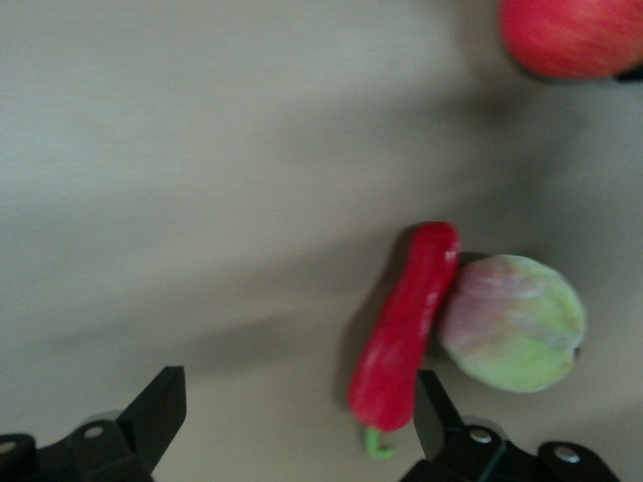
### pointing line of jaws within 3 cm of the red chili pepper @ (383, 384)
No

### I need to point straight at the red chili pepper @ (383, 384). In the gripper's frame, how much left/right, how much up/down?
Right 4.5 cm / down 2.7 cm

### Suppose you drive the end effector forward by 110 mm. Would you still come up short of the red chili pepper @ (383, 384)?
No

